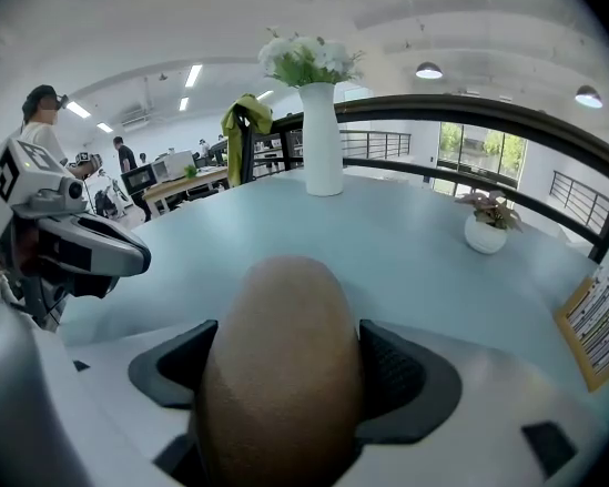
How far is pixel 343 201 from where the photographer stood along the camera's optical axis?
1.102 feet

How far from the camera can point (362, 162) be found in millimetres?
631

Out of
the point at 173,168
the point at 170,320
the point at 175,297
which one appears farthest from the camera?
the point at 173,168

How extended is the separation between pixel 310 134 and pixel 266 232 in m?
0.224

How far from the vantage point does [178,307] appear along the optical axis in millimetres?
141

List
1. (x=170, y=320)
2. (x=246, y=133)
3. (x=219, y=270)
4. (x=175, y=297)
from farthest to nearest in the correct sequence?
(x=246, y=133) → (x=219, y=270) → (x=175, y=297) → (x=170, y=320)

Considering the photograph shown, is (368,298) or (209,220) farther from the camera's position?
(209,220)

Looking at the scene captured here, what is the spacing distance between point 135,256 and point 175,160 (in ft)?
5.873

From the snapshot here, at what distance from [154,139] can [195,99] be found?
1.715m

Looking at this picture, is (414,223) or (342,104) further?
(342,104)

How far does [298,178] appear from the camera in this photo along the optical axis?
545 millimetres

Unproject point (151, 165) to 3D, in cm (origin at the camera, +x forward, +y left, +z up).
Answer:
(122.4, 157.0, 79.8)

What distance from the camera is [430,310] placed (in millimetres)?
125

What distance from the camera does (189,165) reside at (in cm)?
117.9

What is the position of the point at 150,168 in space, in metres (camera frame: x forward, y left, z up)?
(1.228, 1.587, 0.777)

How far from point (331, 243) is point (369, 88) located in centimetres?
554.5

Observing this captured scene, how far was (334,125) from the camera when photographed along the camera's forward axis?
290mm

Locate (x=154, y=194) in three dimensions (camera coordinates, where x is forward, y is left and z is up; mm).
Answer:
(974, 1149, 371)

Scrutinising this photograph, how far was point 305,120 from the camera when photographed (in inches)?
11.77

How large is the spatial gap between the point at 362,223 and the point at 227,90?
20.835 ft

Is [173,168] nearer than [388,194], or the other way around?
[388,194]

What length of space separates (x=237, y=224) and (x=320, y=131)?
0.798 feet

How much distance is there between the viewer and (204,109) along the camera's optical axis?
3733 mm
